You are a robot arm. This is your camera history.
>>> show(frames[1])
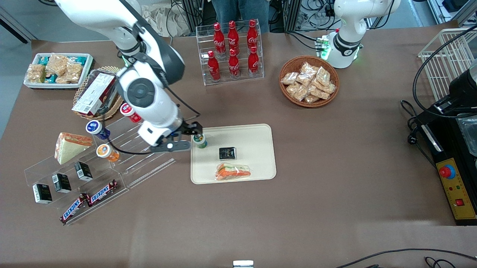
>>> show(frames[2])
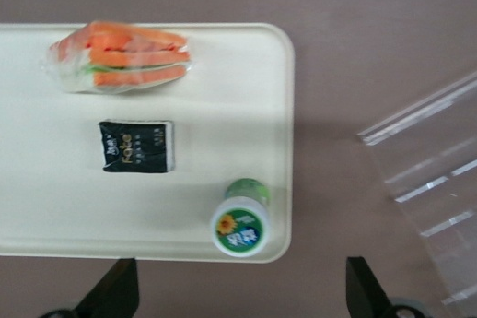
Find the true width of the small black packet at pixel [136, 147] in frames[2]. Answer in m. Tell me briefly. Probably around 0.072 m.
